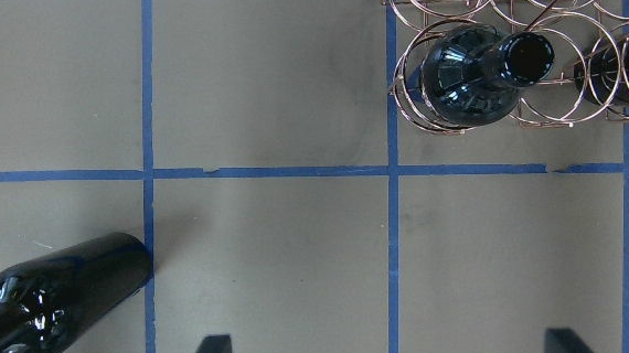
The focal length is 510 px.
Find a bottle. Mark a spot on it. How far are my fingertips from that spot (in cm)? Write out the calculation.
Where the fingertips would meet: at (385, 344), depth ~ 16.0 cm
Bottle: at (475, 72), depth ~ 32.3 cm
Ahead = object depth - fingertip depth = 32.3 - 16.0 = 16.3 cm
Right of the fingertips ~ 6.8 cm
Down from the fingertips ~ -11.1 cm
Straight-line distance = sqrt(ahead**2 + right**2 + down**2) = sqrt(16.3**2 + 6.8**2 + (-11.1)**2) = 20.9 cm
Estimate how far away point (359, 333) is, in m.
0.52
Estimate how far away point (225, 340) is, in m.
0.14
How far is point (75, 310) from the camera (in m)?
0.36
